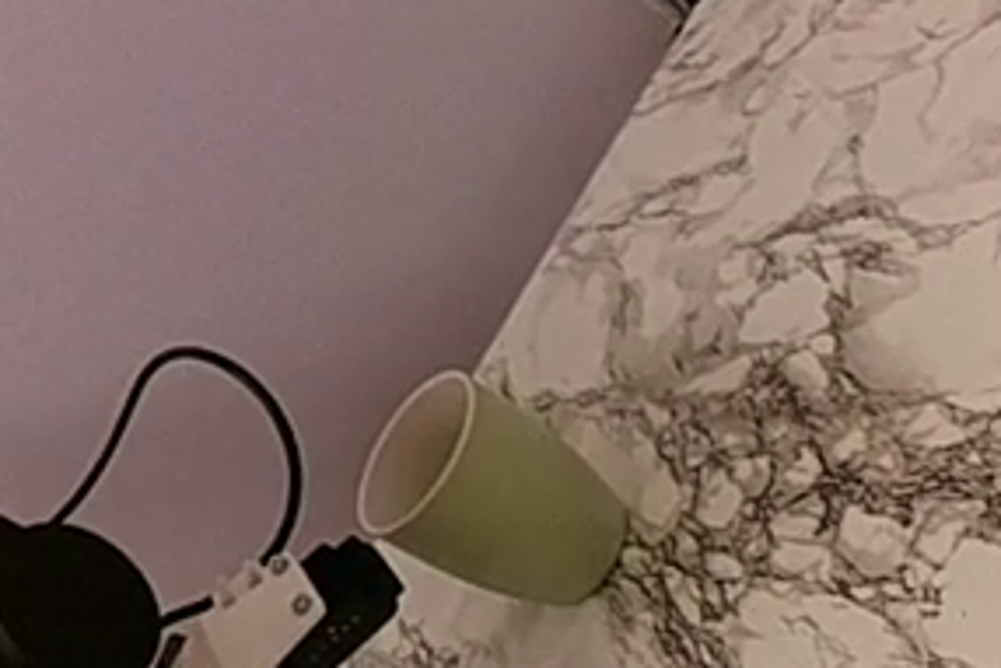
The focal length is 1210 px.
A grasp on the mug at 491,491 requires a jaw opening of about 8 cm.
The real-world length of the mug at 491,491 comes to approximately 12 cm.
